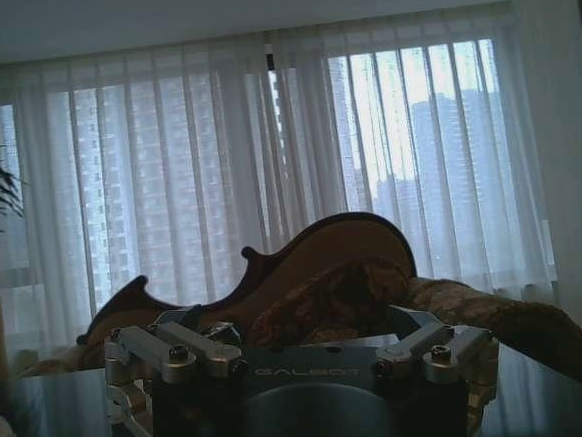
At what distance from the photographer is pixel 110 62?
2.549m

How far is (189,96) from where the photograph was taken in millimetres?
2560

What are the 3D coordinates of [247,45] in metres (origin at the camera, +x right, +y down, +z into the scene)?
(-0.291, -1.155, 2.601)

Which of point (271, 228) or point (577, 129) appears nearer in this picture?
point (577, 129)

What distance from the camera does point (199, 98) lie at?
256.3cm

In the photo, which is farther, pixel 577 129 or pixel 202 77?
pixel 202 77

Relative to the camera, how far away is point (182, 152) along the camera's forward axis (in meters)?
2.536

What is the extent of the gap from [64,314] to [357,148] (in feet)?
7.188

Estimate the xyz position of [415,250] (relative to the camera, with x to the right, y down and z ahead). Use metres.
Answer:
(0.803, 0.207, 2.551)

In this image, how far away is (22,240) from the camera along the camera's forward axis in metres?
2.467

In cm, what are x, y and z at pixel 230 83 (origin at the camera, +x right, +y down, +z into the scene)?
(-40.1, -89.4, 257.9)

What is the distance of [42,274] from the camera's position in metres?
2.458

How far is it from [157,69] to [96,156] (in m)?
0.703

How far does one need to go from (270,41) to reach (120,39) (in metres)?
0.949

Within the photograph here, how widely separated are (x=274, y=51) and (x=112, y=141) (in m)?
1.231

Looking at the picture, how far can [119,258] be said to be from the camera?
2.477 meters

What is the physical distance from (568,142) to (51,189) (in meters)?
2.951

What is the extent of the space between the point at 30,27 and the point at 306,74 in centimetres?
160.3

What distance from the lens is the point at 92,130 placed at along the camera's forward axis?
2.519m

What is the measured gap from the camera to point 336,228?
1911 mm
